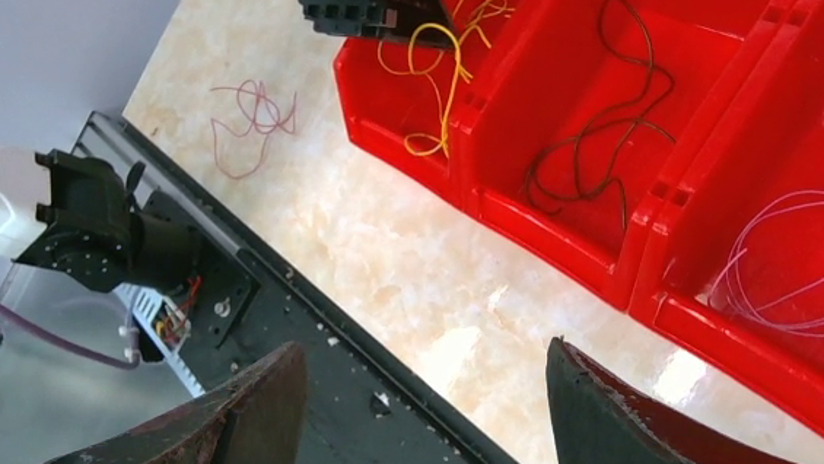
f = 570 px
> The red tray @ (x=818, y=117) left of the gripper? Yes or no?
No.
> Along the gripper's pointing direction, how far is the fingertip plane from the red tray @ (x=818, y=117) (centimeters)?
17.1
